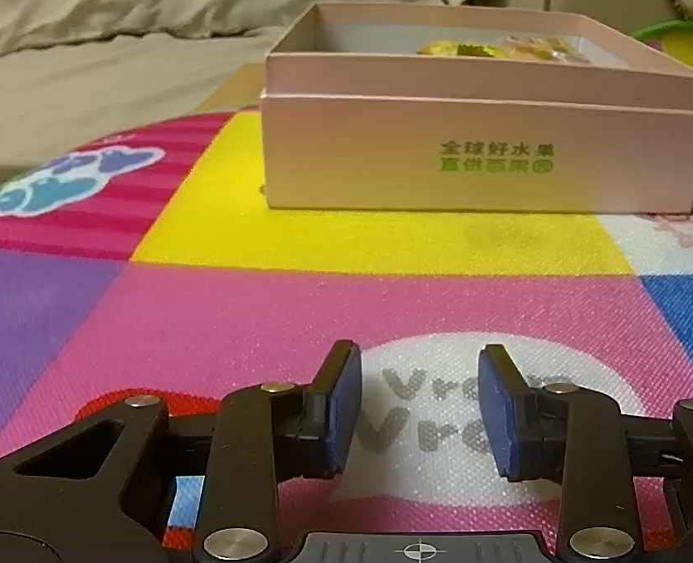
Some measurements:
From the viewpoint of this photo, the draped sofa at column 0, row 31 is 1133 millimeters away.
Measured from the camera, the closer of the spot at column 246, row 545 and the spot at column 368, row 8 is the spot at column 246, row 545.
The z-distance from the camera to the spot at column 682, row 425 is 84 millimeters.
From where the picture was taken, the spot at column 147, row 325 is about 195 millimeters away.
